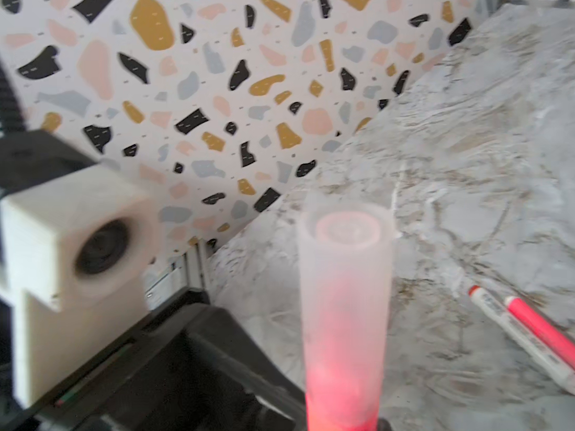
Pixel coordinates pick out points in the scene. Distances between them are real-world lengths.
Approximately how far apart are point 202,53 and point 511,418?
2.001 ft

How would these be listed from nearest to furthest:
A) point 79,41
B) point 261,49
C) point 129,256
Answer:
point 129,256
point 79,41
point 261,49

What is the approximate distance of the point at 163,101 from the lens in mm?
619

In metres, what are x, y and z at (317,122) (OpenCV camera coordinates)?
(0.063, -0.168, 0.693)

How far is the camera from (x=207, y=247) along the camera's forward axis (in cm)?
72.3

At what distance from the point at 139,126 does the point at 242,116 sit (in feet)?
0.538

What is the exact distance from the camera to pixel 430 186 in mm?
450

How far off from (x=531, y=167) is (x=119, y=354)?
0.426m

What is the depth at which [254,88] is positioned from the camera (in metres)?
0.642

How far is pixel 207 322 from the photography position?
16.2cm

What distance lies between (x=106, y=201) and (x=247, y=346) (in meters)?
0.079

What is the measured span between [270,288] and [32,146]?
41.8cm

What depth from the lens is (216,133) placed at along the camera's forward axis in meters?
0.658

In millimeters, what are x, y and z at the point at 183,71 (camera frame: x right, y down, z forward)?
(-158, -212, 608)

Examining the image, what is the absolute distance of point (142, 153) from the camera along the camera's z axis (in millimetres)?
644

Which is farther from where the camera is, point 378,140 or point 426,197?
point 378,140

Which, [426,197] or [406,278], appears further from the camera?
[426,197]

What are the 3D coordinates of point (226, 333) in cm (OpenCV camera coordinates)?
(-2.6, 4.9, 15.8)

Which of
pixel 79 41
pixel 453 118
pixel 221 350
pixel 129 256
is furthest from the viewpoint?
pixel 79 41

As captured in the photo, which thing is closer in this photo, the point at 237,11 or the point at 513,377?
the point at 513,377

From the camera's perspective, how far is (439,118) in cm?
52.4

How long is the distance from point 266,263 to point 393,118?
31.4 centimetres

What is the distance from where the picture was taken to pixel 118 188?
116 millimetres
